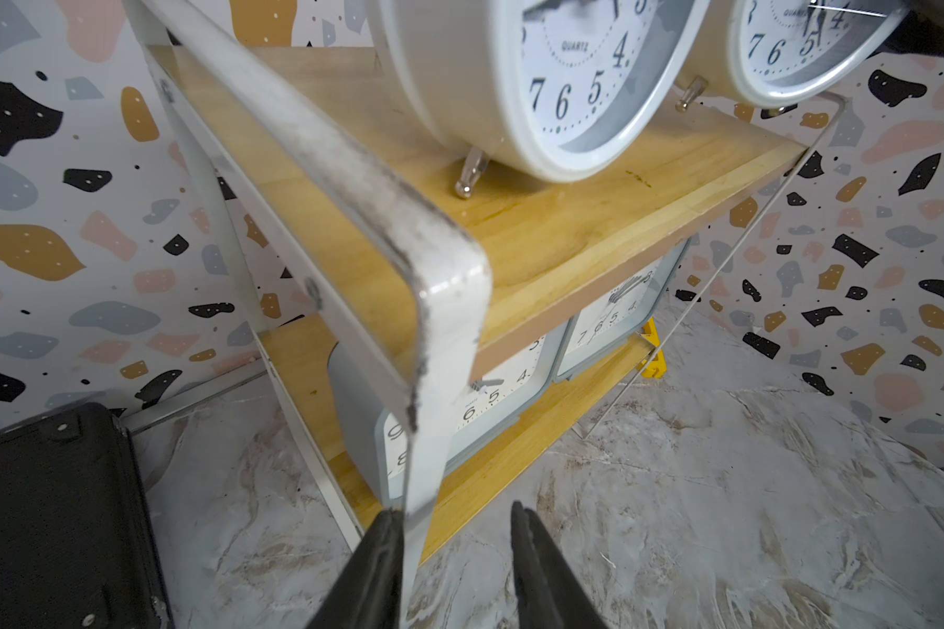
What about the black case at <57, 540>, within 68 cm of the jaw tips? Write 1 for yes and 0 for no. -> 1
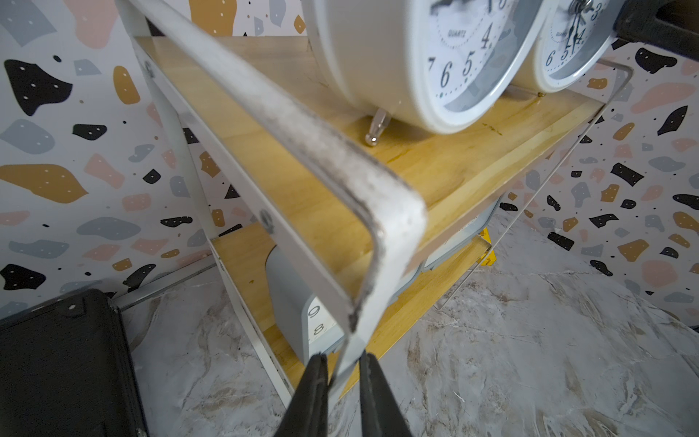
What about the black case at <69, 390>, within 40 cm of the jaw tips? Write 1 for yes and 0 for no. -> 1
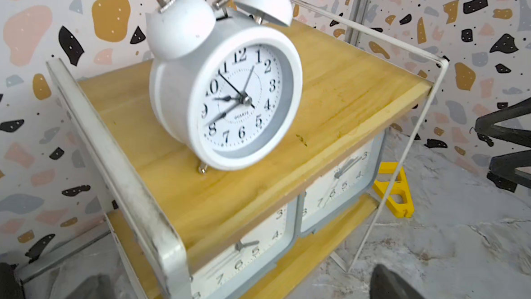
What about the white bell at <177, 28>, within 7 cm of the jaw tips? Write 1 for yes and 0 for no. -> 0
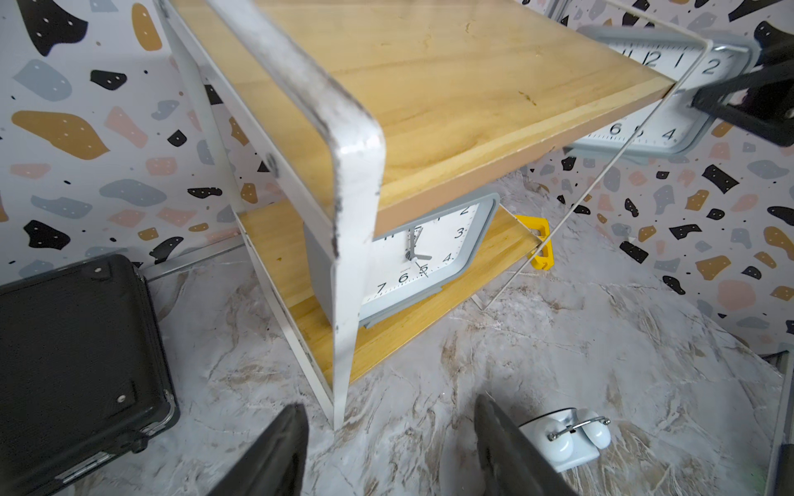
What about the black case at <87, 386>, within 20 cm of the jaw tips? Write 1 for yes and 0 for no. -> 0
